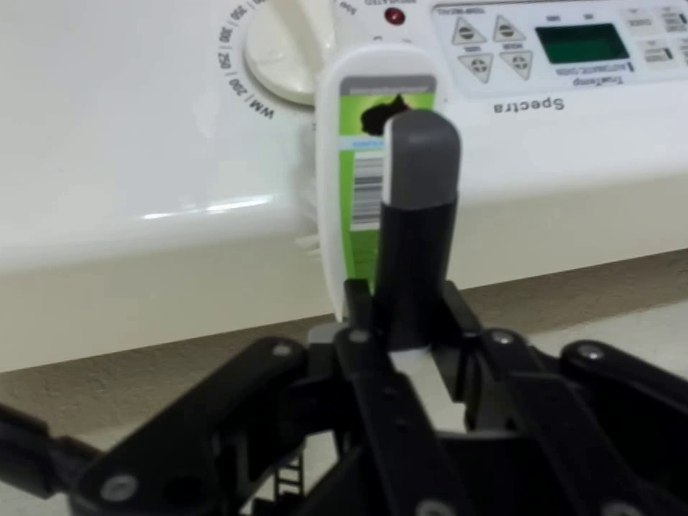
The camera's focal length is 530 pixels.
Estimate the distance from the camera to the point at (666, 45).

The camera is 267 mm from the point at (666, 45).

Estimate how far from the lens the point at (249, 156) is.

It's about 191 mm away.

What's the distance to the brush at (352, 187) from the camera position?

168 mm.

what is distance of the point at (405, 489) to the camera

I'd say 73 mm.

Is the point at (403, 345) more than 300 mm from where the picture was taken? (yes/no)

no

